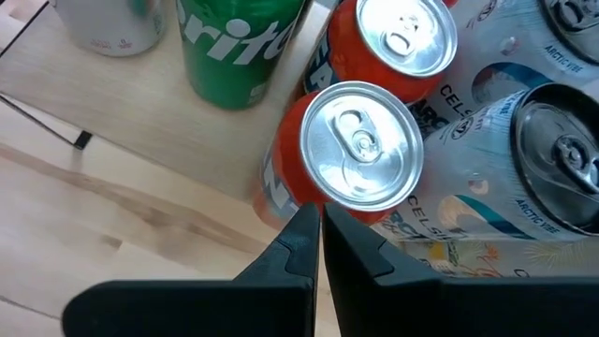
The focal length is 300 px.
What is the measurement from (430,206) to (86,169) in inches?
13.86

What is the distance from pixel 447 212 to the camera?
5.04 inches

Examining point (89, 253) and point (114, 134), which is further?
point (89, 253)

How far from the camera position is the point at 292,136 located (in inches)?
5.01

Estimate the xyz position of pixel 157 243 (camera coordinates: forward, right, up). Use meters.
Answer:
(0.335, -0.154, -0.086)

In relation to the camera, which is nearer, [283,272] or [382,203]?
[283,272]

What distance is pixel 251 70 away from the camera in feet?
0.59

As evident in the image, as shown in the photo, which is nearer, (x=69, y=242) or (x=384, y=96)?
(x=384, y=96)

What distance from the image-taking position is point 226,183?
0.741 feet

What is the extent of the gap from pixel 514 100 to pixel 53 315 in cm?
40.6

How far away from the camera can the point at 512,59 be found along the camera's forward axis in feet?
0.43

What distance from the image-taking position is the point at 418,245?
22.2 centimetres

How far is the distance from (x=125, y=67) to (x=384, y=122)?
197 millimetres

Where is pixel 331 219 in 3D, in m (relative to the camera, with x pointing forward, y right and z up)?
(0.089, 0.010, -0.016)

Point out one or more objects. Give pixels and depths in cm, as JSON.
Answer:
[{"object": "red can", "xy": [360, 149], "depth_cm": 12.5}]

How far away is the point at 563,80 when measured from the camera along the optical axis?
122 millimetres

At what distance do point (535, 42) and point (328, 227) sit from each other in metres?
0.12

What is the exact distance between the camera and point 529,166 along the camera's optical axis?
3.89 inches
